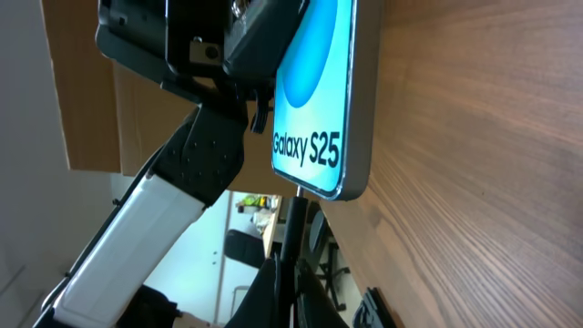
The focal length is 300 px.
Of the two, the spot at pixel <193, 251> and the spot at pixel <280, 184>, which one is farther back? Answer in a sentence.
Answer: From the camera's viewpoint, the farther of the spot at pixel <193, 251> and the spot at pixel <280, 184> is the spot at pixel <193, 251>.
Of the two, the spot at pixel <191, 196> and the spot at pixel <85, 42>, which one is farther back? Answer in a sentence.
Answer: From the camera's viewpoint, the farther of the spot at pixel <191, 196> and the spot at pixel <85, 42> is the spot at pixel <85, 42>.
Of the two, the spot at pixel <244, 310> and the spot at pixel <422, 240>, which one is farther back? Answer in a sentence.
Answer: From the camera's viewpoint, the farther of the spot at pixel <244, 310> and the spot at pixel <422, 240> is the spot at pixel <422, 240>.
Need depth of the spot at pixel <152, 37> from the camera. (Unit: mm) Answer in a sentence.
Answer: Measured from the camera, the spot at pixel <152, 37> is 199mm away.
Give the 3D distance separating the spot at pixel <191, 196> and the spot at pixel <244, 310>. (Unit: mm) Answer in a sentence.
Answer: The Euclidean distance from the spot at pixel <191, 196> to the spot at pixel <244, 310> measures 190mm.
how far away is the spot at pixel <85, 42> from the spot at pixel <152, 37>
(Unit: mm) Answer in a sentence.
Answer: A string stretched from the spot at pixel <152, 37> to the spot at pixel <85, 42> would measure 687mm.
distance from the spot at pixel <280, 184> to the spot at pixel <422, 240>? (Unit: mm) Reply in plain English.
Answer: Straight-line distance, the spot at pixel <280, 184> to the spot at pixel <422, 240>: 518mm.
